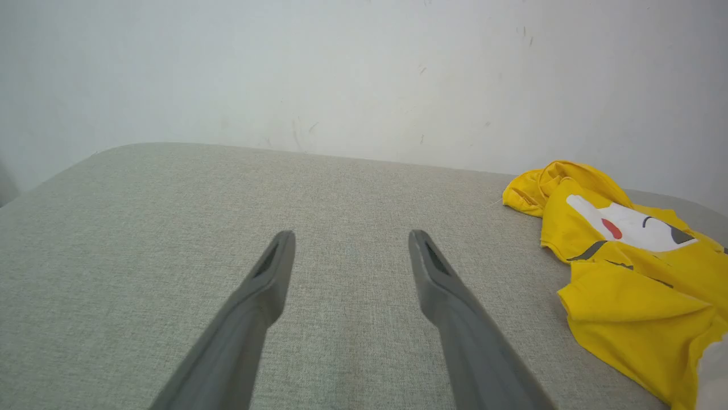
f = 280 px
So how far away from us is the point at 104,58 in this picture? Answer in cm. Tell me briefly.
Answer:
The camera sees the point at 104,58 at a depth of 50.4 centimetres.
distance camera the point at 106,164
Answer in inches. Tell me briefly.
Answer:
The z-distance from the camera to the point at 106,164 is 14.0 inches.
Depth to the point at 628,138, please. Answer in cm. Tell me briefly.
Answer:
The point at 628,138 is at a depth of 56.8 centimetres.
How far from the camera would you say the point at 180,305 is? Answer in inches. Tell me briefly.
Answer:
Relative to the camera, the point at 180,305 sits at a depth of 7.4 inches.
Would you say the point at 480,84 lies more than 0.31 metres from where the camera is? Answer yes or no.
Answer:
Yes.
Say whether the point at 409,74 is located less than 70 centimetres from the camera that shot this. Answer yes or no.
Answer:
Yes.
